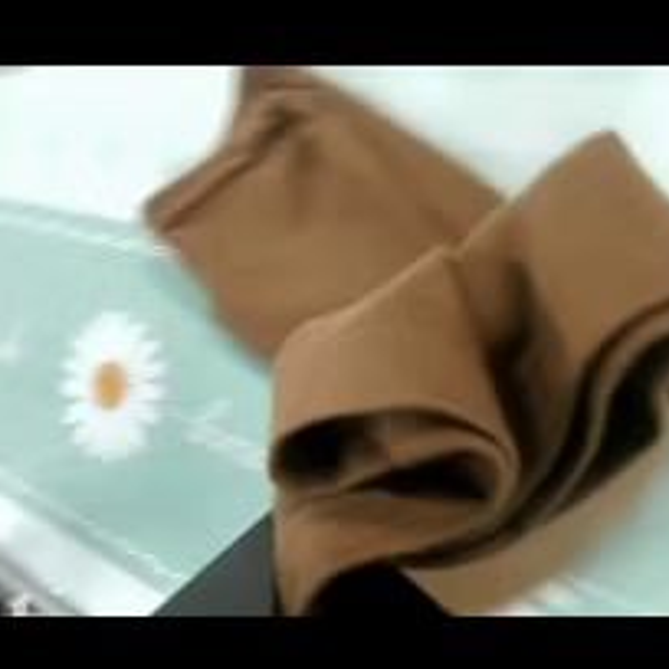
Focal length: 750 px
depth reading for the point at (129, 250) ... 61.6 cm.
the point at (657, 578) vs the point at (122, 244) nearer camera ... The point at (657, 578).
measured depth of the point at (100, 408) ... 61.6 cm.
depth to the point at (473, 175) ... 45.9 cm.
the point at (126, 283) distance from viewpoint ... 61.4 cm.
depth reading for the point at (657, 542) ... 38.6 cm.
